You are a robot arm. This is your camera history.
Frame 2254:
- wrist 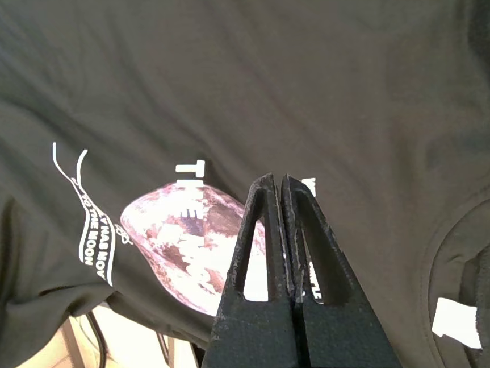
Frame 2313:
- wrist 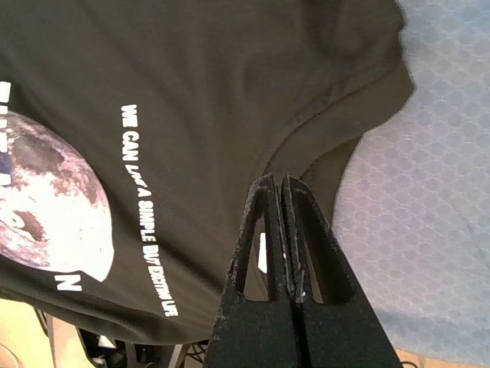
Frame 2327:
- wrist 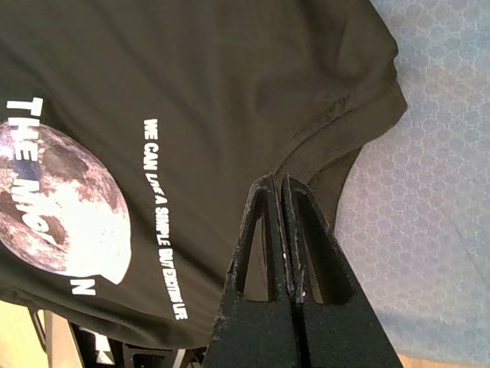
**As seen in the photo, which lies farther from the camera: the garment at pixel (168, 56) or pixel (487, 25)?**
The garment at pixel (168, 56).

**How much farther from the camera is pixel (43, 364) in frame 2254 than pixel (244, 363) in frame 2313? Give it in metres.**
1.313 meters.

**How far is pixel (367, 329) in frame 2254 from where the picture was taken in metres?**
0.076 meters.

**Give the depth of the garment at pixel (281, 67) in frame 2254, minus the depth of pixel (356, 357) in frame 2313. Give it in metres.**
0.140 meters.

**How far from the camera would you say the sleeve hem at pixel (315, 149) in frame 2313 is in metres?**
0.173 meters.

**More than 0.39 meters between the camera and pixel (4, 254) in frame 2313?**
No.

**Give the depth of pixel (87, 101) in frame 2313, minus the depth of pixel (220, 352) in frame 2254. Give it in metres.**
0.129 meters.

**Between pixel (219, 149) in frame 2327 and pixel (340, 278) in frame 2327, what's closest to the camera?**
Pixel (340, 278) in frame 2327.

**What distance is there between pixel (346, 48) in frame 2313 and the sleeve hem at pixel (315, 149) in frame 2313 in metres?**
0.046 meters.

